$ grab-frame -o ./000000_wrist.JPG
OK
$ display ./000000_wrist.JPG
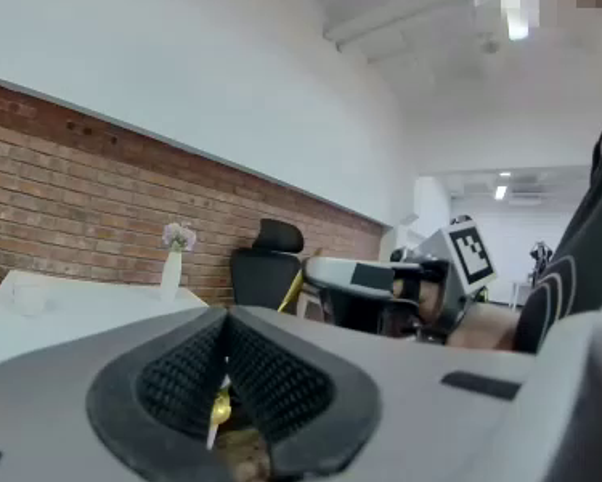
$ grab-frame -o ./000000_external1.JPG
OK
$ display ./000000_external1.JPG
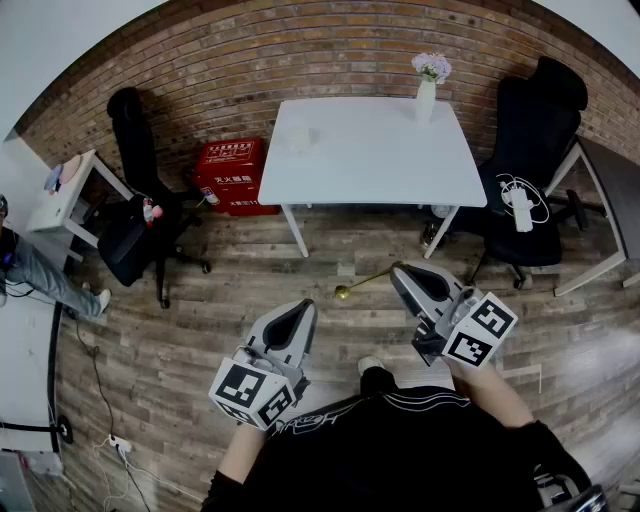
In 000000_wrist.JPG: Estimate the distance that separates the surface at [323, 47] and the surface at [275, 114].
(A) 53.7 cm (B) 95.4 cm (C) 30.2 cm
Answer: (B) 95.4 cm
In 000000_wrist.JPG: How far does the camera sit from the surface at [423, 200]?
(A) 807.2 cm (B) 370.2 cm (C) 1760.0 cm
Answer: (B) 370.2 cm
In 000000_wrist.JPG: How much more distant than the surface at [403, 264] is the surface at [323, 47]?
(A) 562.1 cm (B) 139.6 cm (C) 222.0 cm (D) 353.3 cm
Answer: (B) 139.6 cm
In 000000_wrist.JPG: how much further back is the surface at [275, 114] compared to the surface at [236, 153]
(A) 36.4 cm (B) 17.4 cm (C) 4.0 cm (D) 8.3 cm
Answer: (B) 17.4 cm
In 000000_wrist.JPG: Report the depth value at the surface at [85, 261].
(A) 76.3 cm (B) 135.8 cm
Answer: (A) 76.3 cm
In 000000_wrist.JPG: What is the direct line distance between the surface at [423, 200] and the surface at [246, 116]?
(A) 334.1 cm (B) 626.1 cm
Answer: (A) 334.1 cm
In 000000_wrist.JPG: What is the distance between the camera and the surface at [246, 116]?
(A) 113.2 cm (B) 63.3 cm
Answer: (A) 113.2 cm
